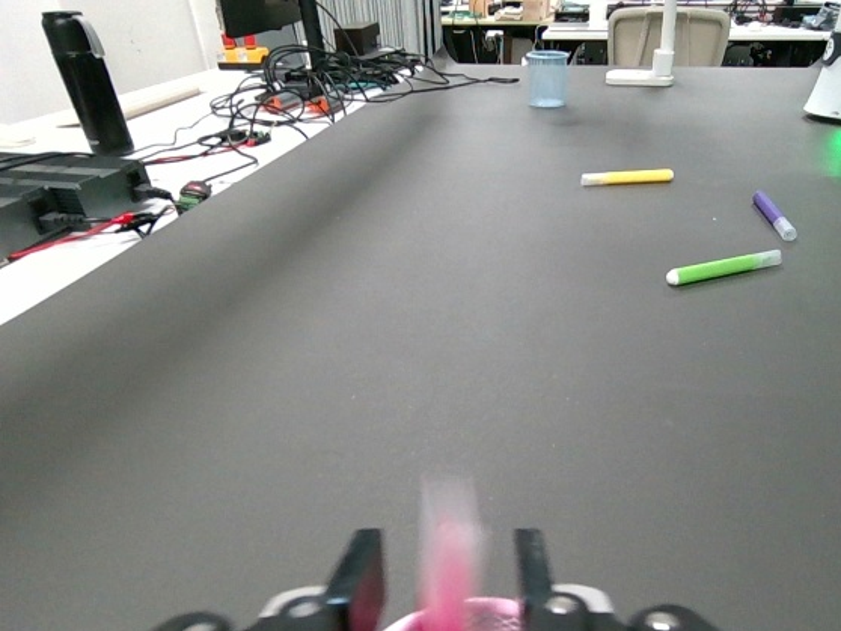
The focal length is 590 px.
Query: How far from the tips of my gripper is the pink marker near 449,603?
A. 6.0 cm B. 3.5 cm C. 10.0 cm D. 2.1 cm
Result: D.
